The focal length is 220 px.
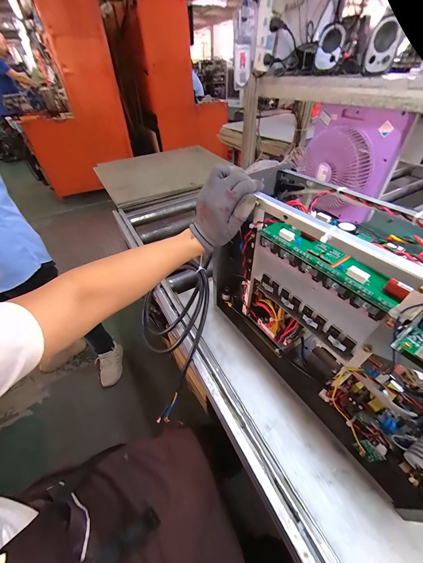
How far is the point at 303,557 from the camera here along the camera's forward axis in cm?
26.9

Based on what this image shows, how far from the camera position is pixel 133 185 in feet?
4.94

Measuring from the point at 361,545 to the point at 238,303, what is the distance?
426 millimetres

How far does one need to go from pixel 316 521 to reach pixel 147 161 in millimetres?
1679

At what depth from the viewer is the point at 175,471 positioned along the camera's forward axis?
0.42m

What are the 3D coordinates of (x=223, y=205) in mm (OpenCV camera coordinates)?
(18, -113, 327)

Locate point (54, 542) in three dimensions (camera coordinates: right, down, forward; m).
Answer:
(-0.148, 0.245, 0.200)

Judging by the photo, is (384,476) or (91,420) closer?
(384,476)

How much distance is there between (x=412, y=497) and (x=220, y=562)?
0.33 metres

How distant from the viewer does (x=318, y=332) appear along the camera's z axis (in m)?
0.34

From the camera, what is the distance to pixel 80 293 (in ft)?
0.92

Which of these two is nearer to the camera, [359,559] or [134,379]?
[359,559]

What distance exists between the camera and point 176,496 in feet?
1.27

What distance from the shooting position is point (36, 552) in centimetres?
18.0

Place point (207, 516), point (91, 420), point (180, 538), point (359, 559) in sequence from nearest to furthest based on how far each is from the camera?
1. point (359, 559)
2. point (180, 538)
3. point (207, 516)
4. point (91, 420)

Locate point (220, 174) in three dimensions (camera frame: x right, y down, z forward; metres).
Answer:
(0.014, -0.160, 0.328)

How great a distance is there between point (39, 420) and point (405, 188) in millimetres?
2235

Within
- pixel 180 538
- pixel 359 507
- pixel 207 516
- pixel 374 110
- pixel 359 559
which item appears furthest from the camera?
pixel 374 110

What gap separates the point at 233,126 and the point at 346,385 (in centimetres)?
170.0

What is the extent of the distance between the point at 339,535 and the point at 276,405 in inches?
6.41

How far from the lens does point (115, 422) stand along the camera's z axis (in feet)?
3.69

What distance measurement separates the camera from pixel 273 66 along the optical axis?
85.9cm

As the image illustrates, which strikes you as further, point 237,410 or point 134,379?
point 134,379
